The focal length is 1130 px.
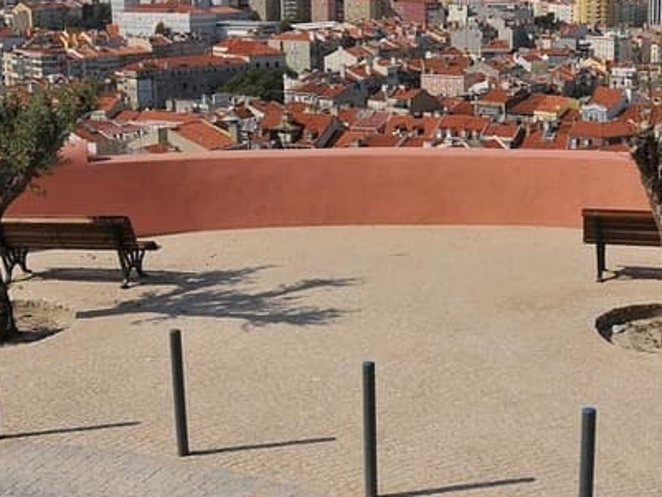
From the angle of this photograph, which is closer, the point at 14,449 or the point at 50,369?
the point at 14,449

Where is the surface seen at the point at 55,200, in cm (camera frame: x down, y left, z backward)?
(-44, 251, -1062)

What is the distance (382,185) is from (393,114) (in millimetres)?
68339

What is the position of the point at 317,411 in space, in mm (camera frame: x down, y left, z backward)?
(942, 71, -6549)

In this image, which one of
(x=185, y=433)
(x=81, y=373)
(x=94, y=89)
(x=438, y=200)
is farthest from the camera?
(x=438, y=200)

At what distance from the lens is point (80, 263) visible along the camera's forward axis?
10178 millimetres

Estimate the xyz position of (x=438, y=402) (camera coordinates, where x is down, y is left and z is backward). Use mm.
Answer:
(908, -636, -6641)

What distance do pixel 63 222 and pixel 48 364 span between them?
2.04m

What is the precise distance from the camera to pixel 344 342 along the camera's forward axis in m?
7.75

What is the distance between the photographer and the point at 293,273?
376 inches

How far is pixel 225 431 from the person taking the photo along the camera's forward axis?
632cm

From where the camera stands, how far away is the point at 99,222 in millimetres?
9257

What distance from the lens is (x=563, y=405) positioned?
21.5 ft

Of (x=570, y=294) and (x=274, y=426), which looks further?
(x=570, y=294)

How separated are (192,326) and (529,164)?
3.95 meters

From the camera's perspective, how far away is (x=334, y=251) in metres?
10.2

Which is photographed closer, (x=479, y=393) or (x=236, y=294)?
(x=479, y=393)

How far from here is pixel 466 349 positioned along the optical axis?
7.56 m

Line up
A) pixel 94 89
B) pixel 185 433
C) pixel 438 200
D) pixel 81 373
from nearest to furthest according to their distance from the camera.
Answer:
pixel 185 433, pixel 81 373, pixel 94 89, pixel 438 200

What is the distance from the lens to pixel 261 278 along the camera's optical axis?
9464mm

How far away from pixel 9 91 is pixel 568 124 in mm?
61691

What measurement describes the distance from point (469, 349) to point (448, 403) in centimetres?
102

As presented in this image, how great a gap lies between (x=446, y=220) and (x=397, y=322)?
3.01 m
